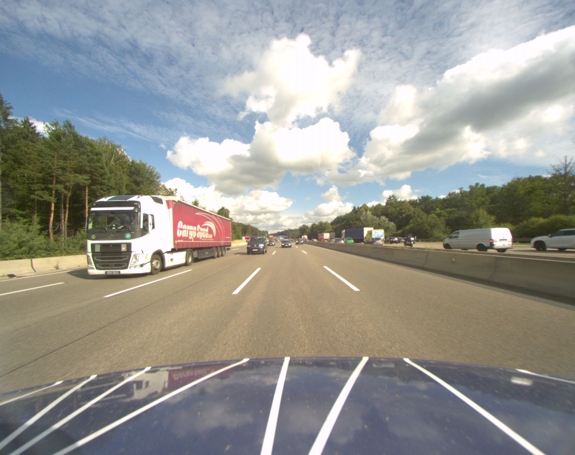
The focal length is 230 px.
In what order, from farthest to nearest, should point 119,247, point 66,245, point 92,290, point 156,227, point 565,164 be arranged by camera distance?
point 565,164, point 66,245, point 156,227, point 119,247, point 92,290

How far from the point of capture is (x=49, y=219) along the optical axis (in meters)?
39.2

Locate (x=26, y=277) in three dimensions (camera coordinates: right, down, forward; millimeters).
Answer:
(-13754, 2658, 12027)

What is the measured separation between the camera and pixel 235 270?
12.4 m

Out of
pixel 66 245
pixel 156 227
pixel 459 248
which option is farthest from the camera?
pixel 66 245

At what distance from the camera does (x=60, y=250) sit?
31.9m

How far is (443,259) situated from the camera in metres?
9.40

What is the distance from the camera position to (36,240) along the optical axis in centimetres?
2976

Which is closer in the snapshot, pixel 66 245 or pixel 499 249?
pixel 499 249

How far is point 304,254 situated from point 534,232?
34322 millimetres

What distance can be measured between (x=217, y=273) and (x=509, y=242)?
20213 millimetres

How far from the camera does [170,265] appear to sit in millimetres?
12256

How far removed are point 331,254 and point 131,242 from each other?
1638cm

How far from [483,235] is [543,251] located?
6252 millimetres

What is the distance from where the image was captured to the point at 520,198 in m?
53.6

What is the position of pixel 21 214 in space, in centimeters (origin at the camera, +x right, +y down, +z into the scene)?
(-4145, -195, 3618)

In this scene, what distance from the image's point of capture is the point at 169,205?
12.8 meters

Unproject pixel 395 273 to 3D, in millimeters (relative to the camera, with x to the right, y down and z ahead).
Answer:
(4773, 2054, 10169)

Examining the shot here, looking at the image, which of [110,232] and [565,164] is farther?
[565,164]

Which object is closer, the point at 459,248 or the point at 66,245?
the point at 459,248

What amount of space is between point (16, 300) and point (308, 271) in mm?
10404

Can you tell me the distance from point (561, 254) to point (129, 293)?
25998 millimetres

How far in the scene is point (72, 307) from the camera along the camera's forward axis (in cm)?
611
